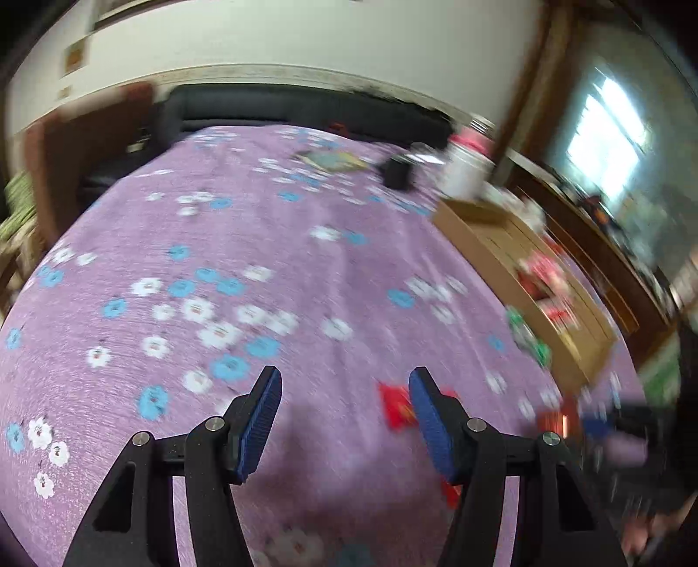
[request] Looking at this photo, what's the depth of point (342, 131) in centimeters?
[reply] Approximately 106.0 cm.
[request] Please report the distance between the lens and point (310, 398). Report lengths in centimeters.
[reply] Close to 15.5 cm.
[request] camera to point (217, 140) distance pls
Report lengths in centimeters.
[reply] 44.3 cm.
[request] How far off is point (435, 323) from point (342, 131) in centimeters?
[reply] 116.3 cm or so.
